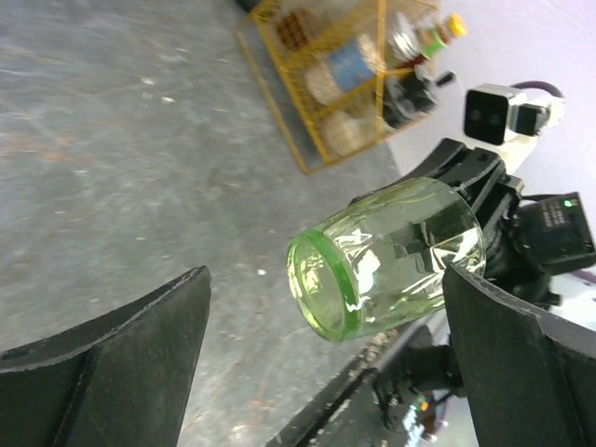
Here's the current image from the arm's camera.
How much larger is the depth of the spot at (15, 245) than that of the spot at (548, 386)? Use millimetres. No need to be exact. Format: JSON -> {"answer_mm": 212}
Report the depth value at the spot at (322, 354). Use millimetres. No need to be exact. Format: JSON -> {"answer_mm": 474}
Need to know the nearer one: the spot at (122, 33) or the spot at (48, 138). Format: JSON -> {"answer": "spot at (48, 138)"}
